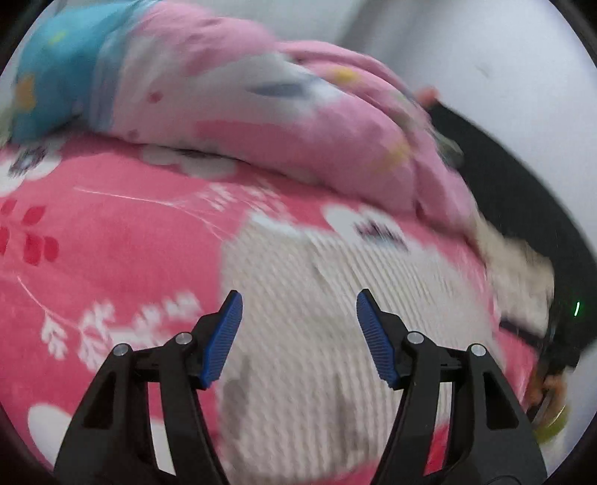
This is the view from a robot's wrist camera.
[request] Range to the spot at column 443, row 90, in centimetres? Just the number.
[reply] 116.3
[request] Range to the spot at column 324, row 386, in centimetres? Just the number.
[reply] 15.1
[request] Range to the spot at column 272, row 422, in centimetres? Just the number.
[reply] 11.7
[request] Range to the spot at column 351, row 100, in centimetres? Just the number.
[reply] 35.6
[request] Range to the spot at column 428, row 206, in centimetres? Just the number.
[reply] 51.0
[request] Range to the spot at column 290, row 240, in centimetres? Just the number.
[reply] 25.7
